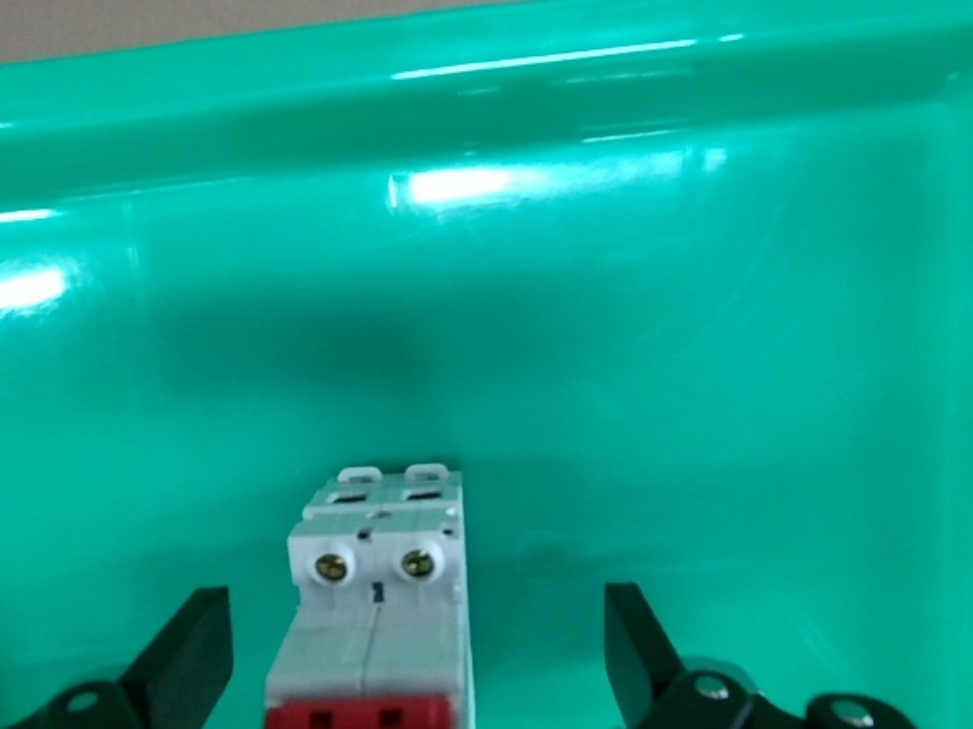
Sideways distance, fingertips to the breaker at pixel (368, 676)? Give it in millimeters. Count left as positive.
6

